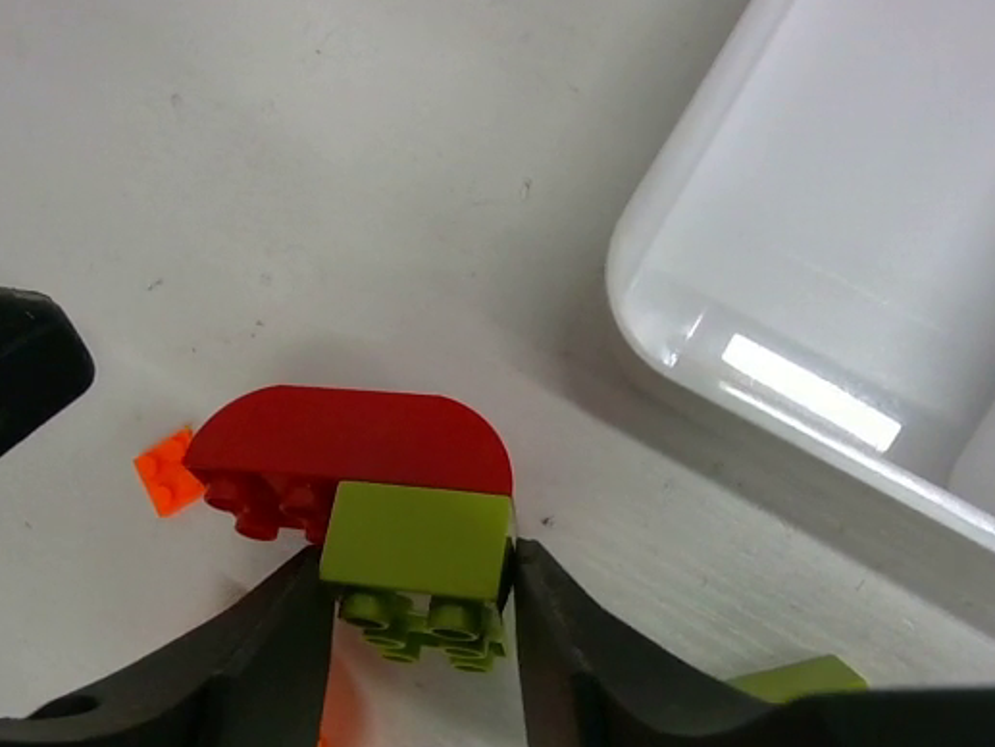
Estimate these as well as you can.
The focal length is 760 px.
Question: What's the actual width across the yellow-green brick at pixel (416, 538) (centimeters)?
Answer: 1.8

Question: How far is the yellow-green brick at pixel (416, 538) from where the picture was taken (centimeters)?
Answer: 13.0

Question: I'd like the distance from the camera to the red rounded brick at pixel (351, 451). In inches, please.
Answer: 5.5

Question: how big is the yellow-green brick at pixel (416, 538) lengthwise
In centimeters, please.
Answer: 3.1

